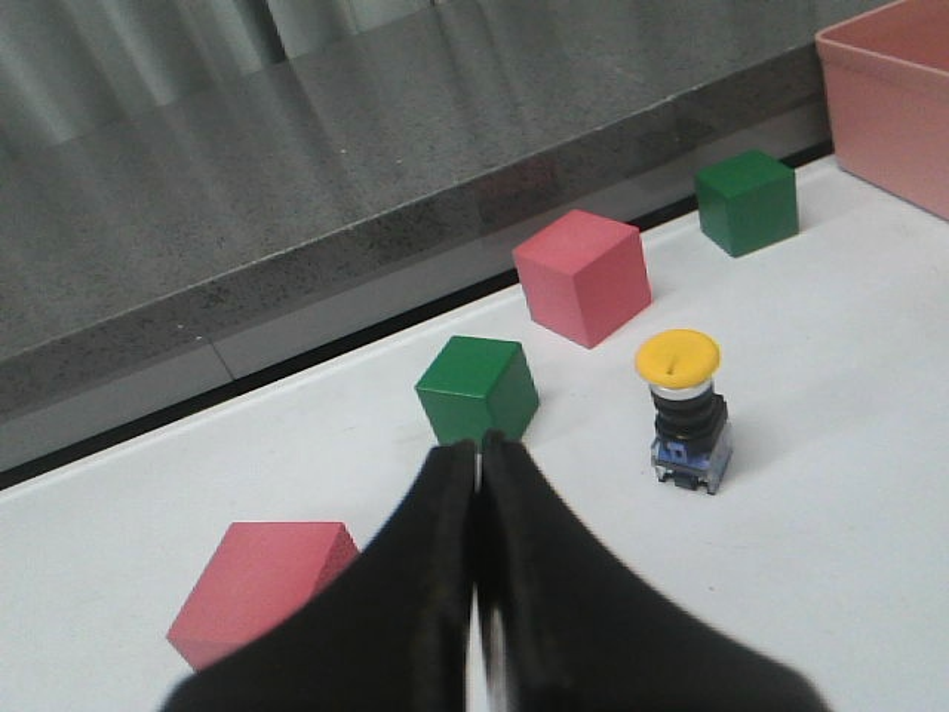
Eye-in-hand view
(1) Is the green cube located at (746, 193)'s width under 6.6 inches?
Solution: yes
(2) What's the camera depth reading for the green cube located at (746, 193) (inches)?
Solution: 18.9 inches
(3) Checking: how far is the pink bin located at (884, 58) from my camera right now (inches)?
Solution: 18.2 inches
